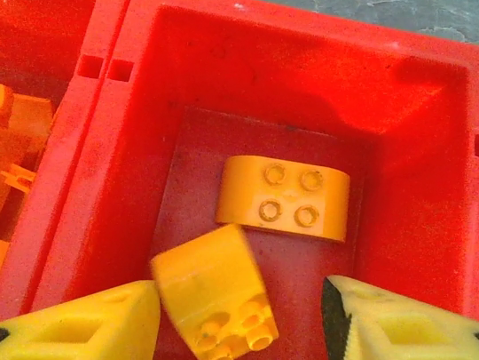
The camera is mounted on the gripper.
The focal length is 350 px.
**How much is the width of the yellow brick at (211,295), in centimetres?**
Around 3.3 cm across.

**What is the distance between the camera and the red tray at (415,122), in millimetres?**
The depth is 135 mm.

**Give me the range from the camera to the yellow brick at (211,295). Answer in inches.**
Approximately 4.5 in.

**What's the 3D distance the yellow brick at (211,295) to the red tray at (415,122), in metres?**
Straight line: 0.100 m.

